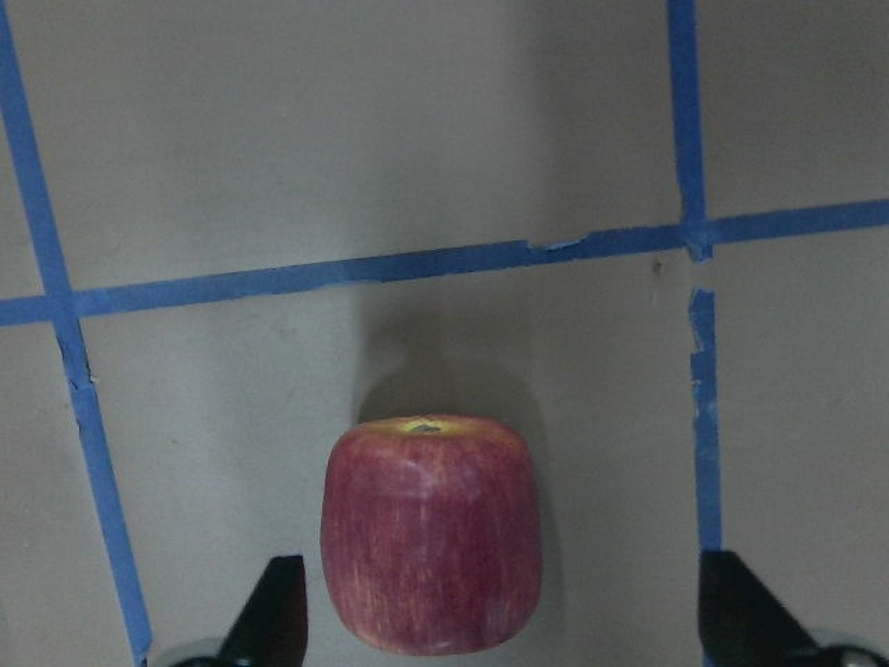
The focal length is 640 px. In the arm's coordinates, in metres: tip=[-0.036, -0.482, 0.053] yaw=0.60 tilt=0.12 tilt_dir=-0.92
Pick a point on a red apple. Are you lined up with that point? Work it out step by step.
Red apple: pixel (431, 520)
Where the gripper would land: (491, 516)
Offset right in the image: about -0.017 m
Offset up in the image: about 0.002 m
Image right, in the arm's axes = (cos(yaw), sin(yaw)) = (cos(0.60), sin(0.60)) = (0.825, 0.565)
Image up, in the arm's axes = (-sin(yaw), cos(yaw)) = (-0.565, 0.825)
Move = offset right * image right + offset up * image up = -0.017 * (0.825, 0.565) + 0.002 * (-0.565, 0.825) = (-0.015, -0.008) m
Goal = tip + move = (-0.036, -0.482) + (-0.015, -0.008) = (-0.051, -0.490) m
Length of the move = sqrt((-0.015)^2 + (-0.008)^2) = 0.017 m
Lined up (within 0.02 m)? 0.017 < 0.02, so yes
